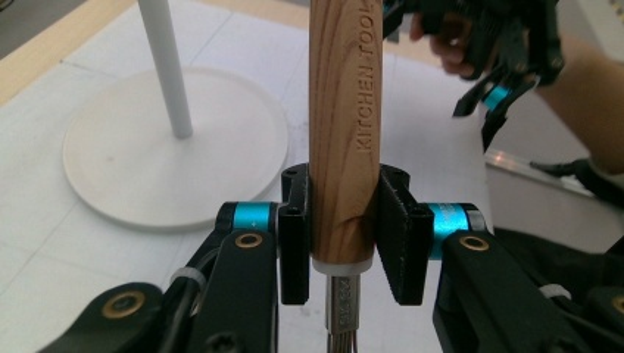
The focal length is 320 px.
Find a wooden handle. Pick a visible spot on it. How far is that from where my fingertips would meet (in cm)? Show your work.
Where the fingertips would meet: pixel (339, 197), depth ≈ 11.4 cm
Wooden handle: pixel (345, 19), depth ≈ 8.2 cm
Ahead = object depth - fingertip depth = 8.2 - 11.4 = -3.2 cm
Right of the fingertips ≈ -0.1 cm
Down from the fingertips ≈ -4.8 cm
Total distance = sqrt(ahead^2 + right^2 + down^2) = sqrt((-3.2)^2 + (-0.1)^2 + (-4.8)^2) = 5.8 cm
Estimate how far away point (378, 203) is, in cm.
8.3
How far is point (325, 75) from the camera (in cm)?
8.1
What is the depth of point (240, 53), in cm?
42.0
